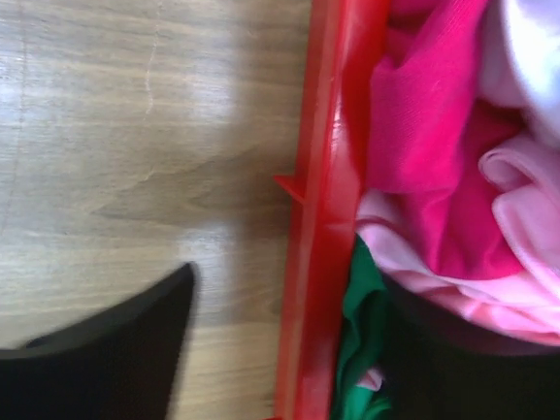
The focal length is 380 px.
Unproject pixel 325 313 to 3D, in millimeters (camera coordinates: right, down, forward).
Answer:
(15, 35, 126)

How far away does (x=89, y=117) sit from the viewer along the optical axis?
0.517ft

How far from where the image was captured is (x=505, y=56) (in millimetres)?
85

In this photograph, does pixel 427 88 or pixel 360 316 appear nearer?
pixel 427 88

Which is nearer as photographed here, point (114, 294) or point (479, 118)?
point (479, 118)

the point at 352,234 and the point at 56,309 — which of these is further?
the point at 56,309

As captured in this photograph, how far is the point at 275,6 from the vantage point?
166 millimetres

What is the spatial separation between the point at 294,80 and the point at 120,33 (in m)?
0.074

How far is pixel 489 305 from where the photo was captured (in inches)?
5.17

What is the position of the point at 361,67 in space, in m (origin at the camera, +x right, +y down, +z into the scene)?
(0.023, -0.040, 0.106)

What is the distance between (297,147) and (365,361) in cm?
10.3

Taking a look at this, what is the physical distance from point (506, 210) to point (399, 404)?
65 mm

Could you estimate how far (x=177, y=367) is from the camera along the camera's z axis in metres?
0.120

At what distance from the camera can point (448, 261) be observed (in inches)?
4.75

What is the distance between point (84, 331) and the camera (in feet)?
0.275

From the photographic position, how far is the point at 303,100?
179 millimetres

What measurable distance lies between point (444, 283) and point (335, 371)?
49mm

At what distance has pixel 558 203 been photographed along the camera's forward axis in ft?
0.330

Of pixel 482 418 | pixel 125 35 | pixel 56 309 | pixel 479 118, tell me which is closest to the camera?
pixel 482 418

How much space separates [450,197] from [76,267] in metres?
0.158

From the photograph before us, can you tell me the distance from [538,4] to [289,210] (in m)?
0.134

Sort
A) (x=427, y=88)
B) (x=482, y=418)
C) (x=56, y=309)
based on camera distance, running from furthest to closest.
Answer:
(x=56, y=309)
(x=427, y=88)
(x=482, y=418)

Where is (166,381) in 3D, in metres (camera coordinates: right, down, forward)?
(-0.033, 0.050, 0.110)
